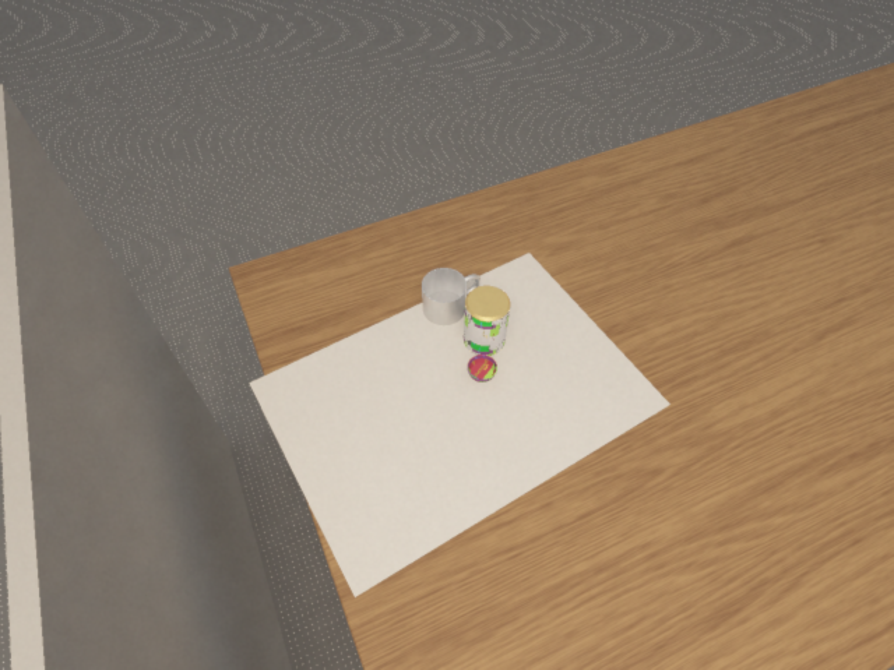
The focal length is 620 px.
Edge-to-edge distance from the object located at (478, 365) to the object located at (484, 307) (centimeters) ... 0.8
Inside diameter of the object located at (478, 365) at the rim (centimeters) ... 4.8
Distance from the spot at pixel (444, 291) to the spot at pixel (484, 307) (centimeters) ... 17.2
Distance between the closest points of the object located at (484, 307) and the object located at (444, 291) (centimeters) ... 2.4
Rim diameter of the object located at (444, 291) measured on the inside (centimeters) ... 7.6
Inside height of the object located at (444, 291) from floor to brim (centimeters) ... 6.1
